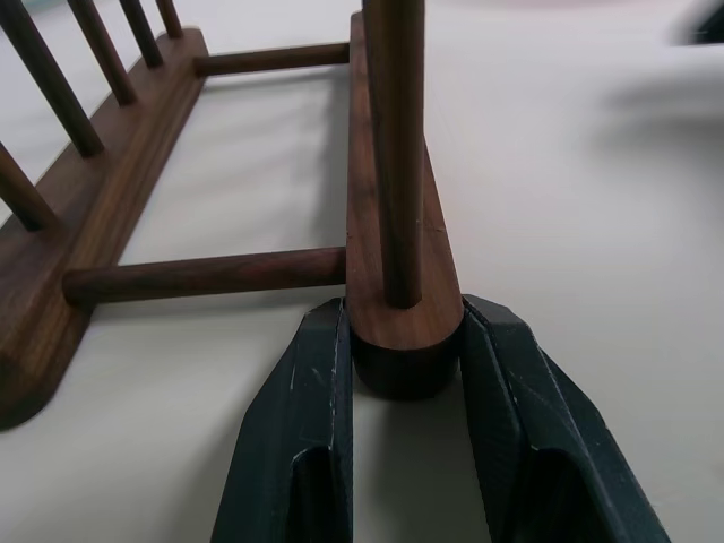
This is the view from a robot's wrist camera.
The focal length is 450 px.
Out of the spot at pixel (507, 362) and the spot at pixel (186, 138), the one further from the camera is the spot at pixel (186, 138).
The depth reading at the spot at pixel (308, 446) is 6.0 cm.
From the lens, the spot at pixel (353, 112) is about 13.8 cm away.
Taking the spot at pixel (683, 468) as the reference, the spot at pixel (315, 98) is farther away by 11.8 cm.
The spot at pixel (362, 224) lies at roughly 10.6 cm from the camera.
